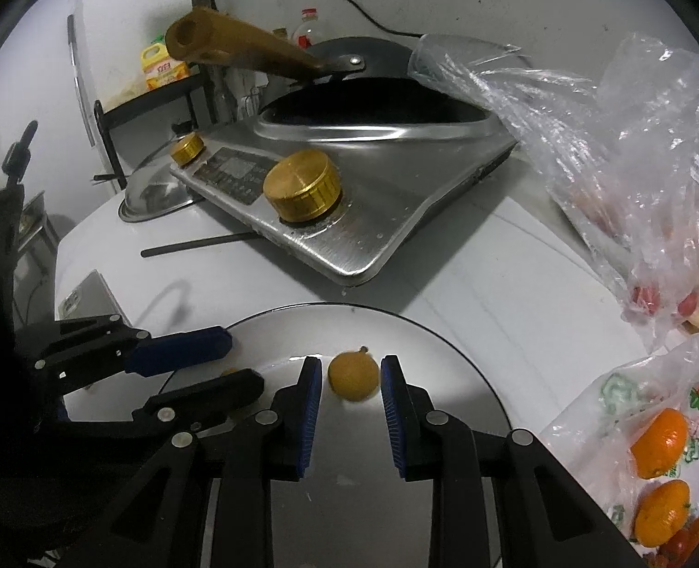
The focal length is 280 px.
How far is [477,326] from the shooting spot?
0.172 m

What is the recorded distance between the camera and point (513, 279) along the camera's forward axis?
7.76 inches

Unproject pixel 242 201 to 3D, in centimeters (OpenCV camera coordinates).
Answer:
(-7.4, -5.7, 18.0)

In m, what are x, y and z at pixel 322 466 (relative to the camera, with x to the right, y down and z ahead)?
(-0.013, 0.087, 0.115)

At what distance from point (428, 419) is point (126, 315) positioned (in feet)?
0.856

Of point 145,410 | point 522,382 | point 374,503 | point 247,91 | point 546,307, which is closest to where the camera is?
point 145,410

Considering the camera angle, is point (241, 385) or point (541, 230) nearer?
point (241, 385)

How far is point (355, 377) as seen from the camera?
0.127 meters

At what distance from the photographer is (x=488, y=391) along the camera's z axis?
0.358ft

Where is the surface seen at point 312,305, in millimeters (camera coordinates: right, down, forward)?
(-20, 12, 153)

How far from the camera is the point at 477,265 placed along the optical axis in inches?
8.32

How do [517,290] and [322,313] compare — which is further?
[517,290]

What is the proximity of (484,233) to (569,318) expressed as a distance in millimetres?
111

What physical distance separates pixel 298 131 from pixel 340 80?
4.53 inches

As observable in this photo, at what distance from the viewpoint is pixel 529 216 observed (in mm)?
257

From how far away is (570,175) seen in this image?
19.2cm

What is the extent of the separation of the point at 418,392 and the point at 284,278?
5.90 inches

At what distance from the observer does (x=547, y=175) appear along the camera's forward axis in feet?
0.687

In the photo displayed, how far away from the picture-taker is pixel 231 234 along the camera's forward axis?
0.268 meters

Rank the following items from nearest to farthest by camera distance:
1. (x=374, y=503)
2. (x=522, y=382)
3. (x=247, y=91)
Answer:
(x=374, y=503), (x=522, y=382), (x=247, y=91)

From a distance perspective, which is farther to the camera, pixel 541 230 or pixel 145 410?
pixel 541 230

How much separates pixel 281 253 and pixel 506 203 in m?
0.245

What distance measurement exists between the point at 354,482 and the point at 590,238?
0.277 metres
